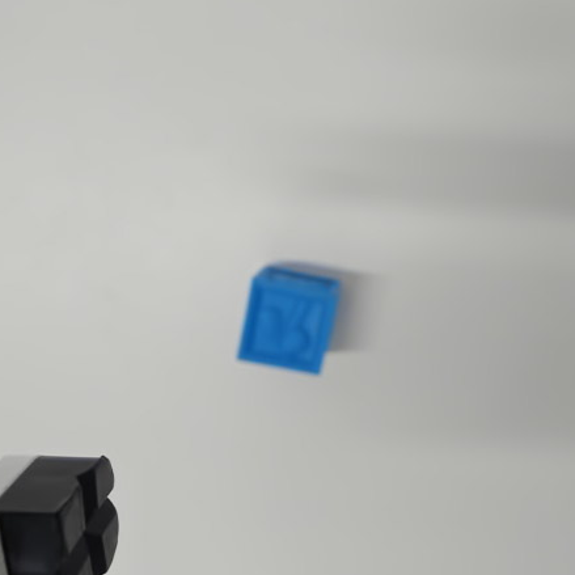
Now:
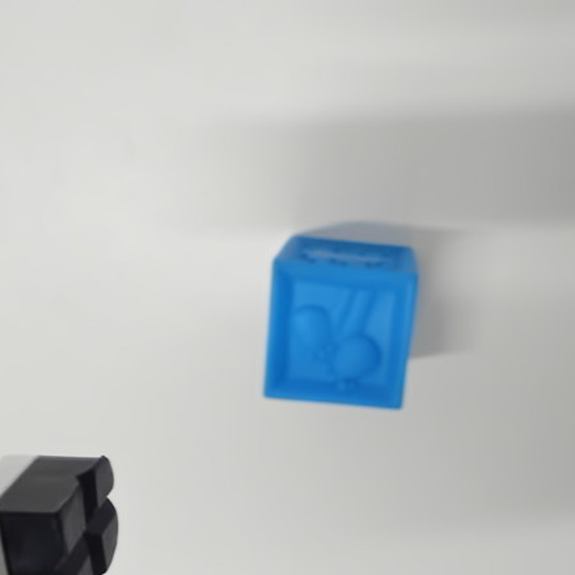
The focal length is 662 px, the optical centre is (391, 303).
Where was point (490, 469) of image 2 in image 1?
[377, 429]
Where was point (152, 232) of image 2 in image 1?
[177, 255]
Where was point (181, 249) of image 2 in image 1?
[194, 267]
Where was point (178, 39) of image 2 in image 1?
[210, 142]
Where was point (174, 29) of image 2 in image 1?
[208, 136]
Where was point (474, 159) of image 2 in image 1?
[382, 231]
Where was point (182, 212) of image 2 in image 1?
[198, 244]
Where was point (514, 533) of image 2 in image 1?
[389, 475]
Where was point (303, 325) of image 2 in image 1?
[266, 318]
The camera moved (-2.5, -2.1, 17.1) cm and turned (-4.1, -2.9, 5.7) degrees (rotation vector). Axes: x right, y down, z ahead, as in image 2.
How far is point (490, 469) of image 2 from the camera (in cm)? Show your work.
Same point in image 1: (377, 429)
Lens distortion: small
Corrected for the turn = (377, 429) rotated by (4.1, 2.9, -5.7) degrees = (421, 380)
Shift in y = 380 − 469 = -89 px
Pixels from centre = 380 − 303 = 77 px
Depth = (focal length × move down − pixels from centre × move ahead) / shift = (662 × (-2.1) − 77 × 17.1) / (-89) = (-1390.2 − 1316.7) / (-89) = -2706.9 / (-89) = 30.4 cm
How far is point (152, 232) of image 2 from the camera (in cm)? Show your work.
Same point in image 1: (177, 255)
Lens distortion: small
Corrected for the turn = (177, 255) rotated by (4.1, 2.9, -5.7) degrees = (206, 228)
Shift in x = 206 − 152 = 54 px
Pixels from centre = 206 − 391 = -185 px
Depth = (focal length × move right − pixels from centre × move ahead) / shift = (662 × (-2.5) − (-185) × 17.1) / 54 = (-1655 − (-3163.5)) / 54 = 1508.5 / 54 = 27.9 cm
